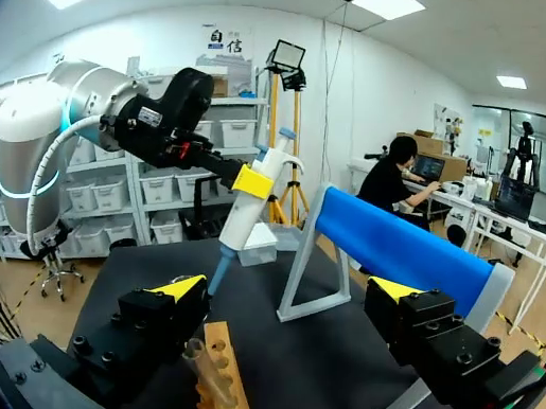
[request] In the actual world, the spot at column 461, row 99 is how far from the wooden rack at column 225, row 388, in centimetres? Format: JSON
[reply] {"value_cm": 576.7}
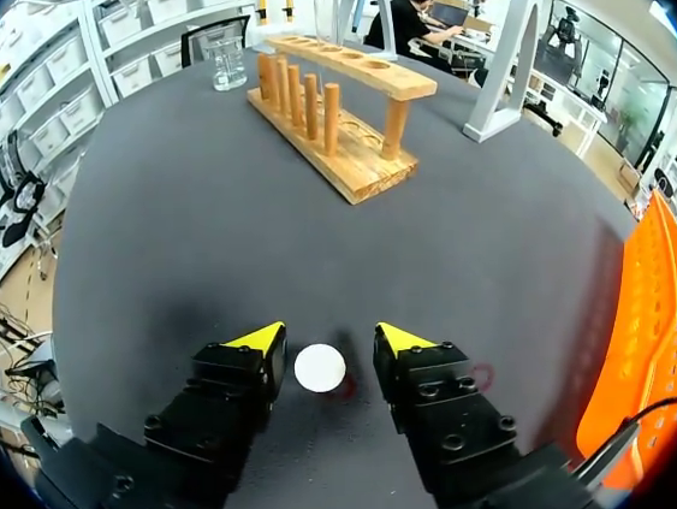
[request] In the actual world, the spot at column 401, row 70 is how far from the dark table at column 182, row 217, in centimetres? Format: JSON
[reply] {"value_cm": 20.1}
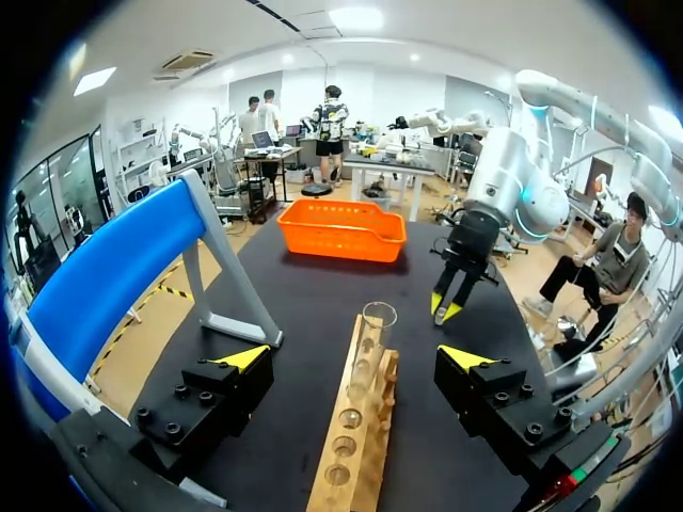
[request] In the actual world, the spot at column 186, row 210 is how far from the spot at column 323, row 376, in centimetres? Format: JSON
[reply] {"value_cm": 27.7}
